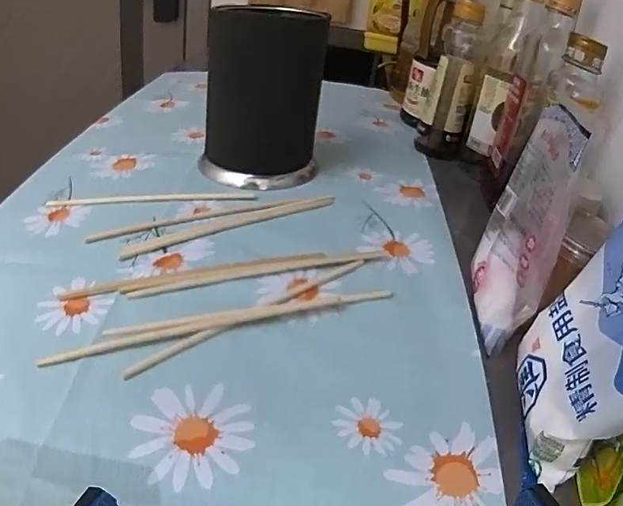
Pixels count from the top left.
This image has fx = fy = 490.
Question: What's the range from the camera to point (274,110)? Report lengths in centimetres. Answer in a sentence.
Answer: The distance from the camera to point (274,110) is 41.5 cm.

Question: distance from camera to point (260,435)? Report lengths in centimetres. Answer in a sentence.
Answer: Seen from the camera, point (260,435) lies at a depth of 23.3 cm.

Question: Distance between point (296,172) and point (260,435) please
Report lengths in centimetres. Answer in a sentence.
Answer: A string stretched from point (296,172) to point (260,435) would measure 28.7 cm.

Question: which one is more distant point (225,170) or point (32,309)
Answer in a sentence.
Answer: From the camera's viewpoint, the farther of point (225,170) and point (32,309) is point (225,170).

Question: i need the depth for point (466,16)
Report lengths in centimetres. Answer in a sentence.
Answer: The distance between the lens and point (466,16) is 48.1 cm.

